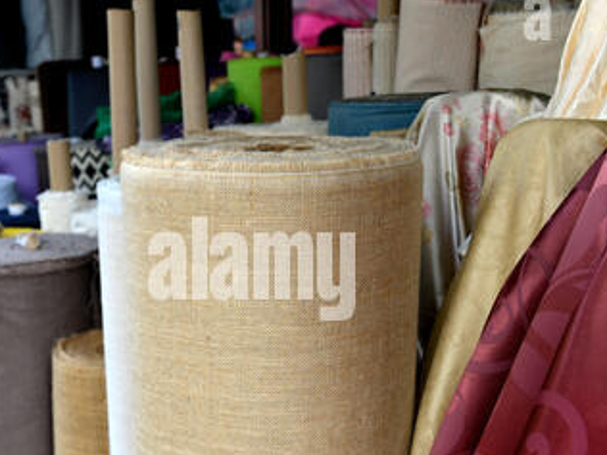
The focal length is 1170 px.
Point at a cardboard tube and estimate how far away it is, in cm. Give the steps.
Location: (121, 81)
Edges: (118, 171), (120, 10)
Apparent size = √((120 − 118)² + (171 − 10)²) = 161 px
Actual size ≈ 27.9 cm
Distance = focal length × actual size ÷ apparent size = 1170 × 27.9 ÷ 161 = 202.8 cm
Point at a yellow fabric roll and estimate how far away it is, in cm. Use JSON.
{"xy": [498, 250], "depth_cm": 170.5}
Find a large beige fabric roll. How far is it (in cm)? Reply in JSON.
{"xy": [269, 363], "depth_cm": 160.1}
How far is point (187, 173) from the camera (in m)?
1.577
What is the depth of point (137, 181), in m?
1.621
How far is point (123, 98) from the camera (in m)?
2.043
